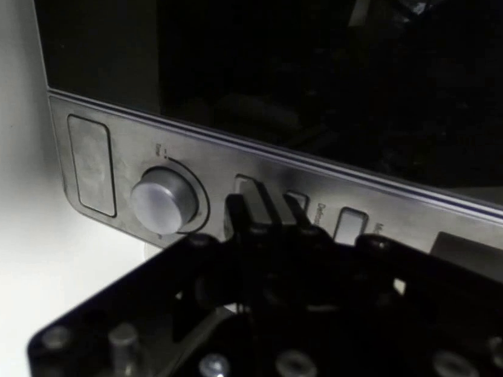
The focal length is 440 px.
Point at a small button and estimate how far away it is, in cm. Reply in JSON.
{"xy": [352, 219], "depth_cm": 15.7}
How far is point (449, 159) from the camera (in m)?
0.13
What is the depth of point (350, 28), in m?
0.13
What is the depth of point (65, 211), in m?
0.27
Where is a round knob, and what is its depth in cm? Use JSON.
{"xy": [164, 202], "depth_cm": 19.4}
